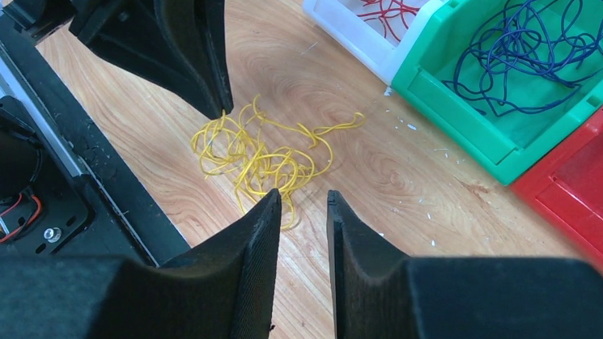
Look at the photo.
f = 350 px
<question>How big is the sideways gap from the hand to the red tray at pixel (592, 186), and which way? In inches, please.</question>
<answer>right 8.6</answer>
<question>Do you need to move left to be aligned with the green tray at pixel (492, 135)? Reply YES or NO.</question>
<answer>NO</answer>
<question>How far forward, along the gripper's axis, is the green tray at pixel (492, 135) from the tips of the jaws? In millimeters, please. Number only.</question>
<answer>90</answer>
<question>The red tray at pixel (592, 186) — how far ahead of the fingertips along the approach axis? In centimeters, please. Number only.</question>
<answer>7.2</answer>
